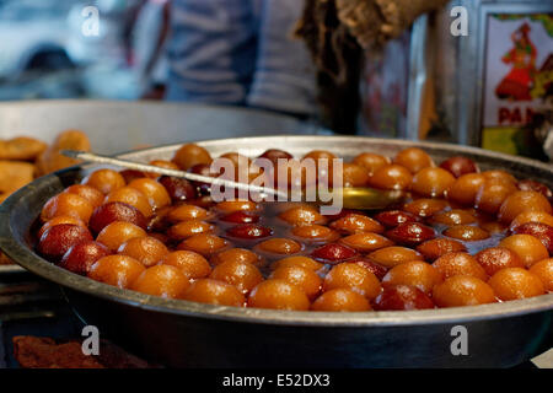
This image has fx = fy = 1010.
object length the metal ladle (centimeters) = 33.0
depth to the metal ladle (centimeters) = 98.2
